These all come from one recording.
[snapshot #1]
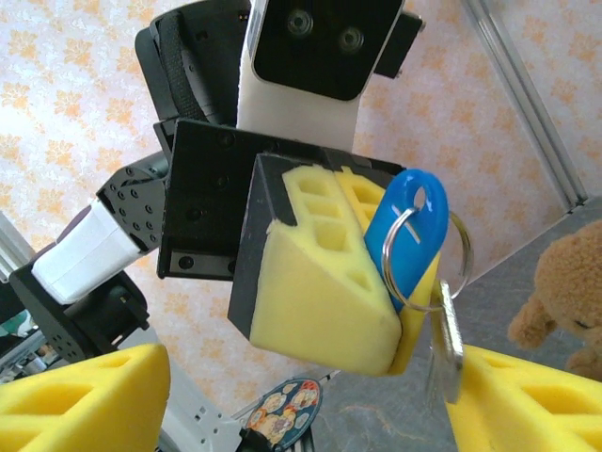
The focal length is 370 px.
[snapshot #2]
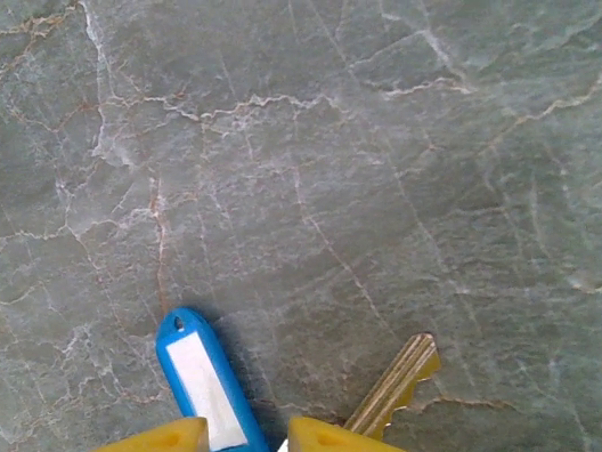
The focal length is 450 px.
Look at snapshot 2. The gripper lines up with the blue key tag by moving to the left.
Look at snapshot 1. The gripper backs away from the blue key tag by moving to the left.
